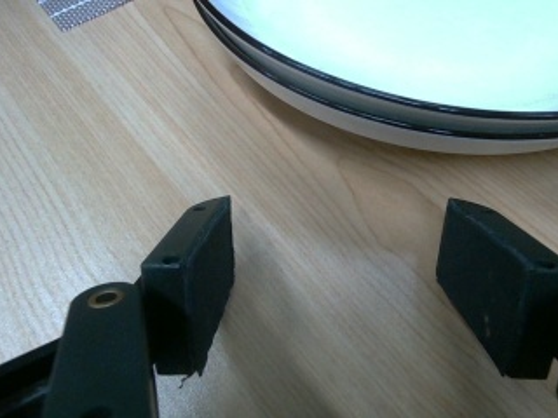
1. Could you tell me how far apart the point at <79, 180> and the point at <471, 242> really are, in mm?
117
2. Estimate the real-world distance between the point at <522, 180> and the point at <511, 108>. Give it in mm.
23
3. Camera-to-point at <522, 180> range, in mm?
117
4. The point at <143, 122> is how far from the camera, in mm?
137
